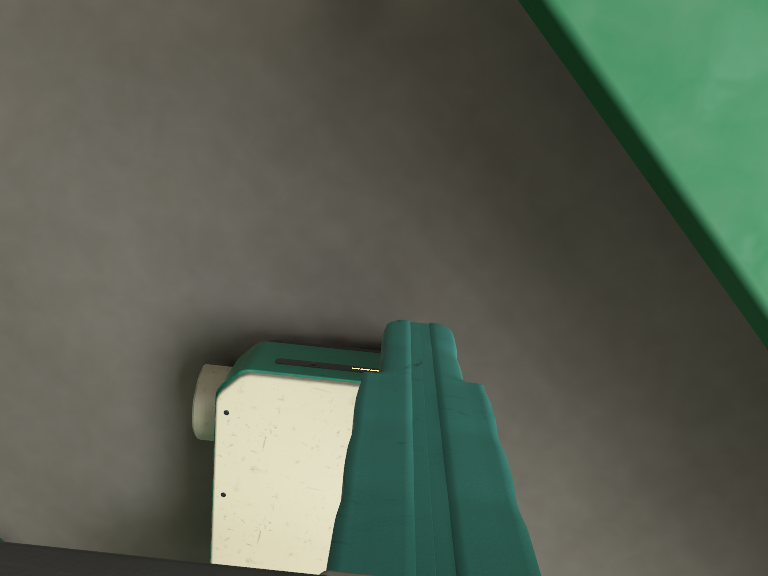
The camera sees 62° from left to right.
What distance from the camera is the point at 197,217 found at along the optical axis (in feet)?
3.70

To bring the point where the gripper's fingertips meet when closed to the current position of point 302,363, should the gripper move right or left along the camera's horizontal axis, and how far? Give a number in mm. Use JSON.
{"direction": "left", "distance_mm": 139}

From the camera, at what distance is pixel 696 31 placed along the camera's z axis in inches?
13.01

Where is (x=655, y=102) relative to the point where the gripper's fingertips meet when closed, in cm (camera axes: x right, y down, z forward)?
(13.4, -12.1, 13.3)

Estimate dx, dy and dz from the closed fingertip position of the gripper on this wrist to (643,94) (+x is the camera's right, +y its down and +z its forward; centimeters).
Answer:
(12.7, -12.5, 13.2)

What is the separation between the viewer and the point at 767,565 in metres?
1.27

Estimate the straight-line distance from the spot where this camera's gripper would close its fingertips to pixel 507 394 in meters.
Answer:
1.03

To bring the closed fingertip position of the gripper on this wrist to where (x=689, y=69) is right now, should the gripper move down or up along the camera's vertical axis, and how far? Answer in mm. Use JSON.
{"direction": "up", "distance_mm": 137}

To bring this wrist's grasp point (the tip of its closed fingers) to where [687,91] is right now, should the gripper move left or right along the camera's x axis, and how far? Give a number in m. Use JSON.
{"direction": "right", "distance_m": 0.150}

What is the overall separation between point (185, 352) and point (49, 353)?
0.26 metres

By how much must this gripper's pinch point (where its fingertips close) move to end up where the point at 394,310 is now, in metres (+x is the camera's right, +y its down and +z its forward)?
(0.009, 0.019, 0.953)

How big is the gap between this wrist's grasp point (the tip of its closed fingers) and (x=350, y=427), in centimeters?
80.0

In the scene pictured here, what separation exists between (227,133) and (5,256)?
47.2 cm

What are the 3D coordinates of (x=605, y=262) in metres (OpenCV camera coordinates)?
(0.389, -0.045, 1.123)

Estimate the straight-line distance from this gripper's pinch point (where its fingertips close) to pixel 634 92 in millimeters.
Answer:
220

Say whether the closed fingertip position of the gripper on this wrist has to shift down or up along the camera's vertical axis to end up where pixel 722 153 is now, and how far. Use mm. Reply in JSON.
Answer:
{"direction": "up", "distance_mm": 95}

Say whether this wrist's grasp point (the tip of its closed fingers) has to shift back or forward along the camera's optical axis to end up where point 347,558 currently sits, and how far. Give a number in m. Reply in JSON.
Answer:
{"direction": "back", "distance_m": 0.114}

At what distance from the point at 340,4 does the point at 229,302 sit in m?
0.54

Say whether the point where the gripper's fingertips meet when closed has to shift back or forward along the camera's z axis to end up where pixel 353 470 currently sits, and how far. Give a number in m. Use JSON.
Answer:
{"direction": "back", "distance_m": 0.091}

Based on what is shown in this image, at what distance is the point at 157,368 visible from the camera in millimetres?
1205
